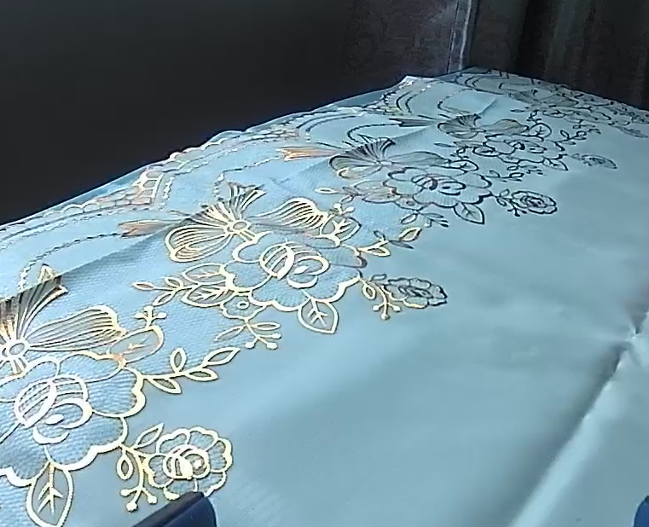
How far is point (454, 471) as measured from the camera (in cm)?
17.0

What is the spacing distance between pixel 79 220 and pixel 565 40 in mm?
585

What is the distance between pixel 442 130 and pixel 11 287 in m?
0.308

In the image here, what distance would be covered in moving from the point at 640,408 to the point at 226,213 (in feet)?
0.682

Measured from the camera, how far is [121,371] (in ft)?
0.673

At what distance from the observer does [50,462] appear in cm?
16.7

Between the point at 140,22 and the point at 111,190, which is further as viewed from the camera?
the point at 140,22

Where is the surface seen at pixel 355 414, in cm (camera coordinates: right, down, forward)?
(0.9, 4.6, 19.0)

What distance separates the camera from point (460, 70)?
674 mm

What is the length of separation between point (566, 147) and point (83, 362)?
0.358 metres

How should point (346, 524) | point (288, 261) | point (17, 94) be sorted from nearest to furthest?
point (346, 524)
point (288, 261)
point (17, 94)

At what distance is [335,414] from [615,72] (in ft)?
2.458

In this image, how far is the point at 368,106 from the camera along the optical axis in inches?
19.54

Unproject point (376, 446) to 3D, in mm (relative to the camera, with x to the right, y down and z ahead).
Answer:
(14, 53, 178)

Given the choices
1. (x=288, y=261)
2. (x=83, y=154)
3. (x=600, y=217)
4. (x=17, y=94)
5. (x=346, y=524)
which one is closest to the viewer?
(x=346, y=524)

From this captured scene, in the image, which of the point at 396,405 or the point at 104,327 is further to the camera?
the point at 104,327

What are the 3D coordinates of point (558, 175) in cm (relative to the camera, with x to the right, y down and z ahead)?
(14.4, -5.8, 37.8)

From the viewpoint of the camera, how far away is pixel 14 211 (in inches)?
28.08

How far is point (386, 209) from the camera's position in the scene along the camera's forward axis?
0.318 m

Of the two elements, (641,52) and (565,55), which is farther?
(641,52)

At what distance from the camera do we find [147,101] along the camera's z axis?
730 millimetres

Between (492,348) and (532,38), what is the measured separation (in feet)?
1.924

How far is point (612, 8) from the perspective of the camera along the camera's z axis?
2.312 ft
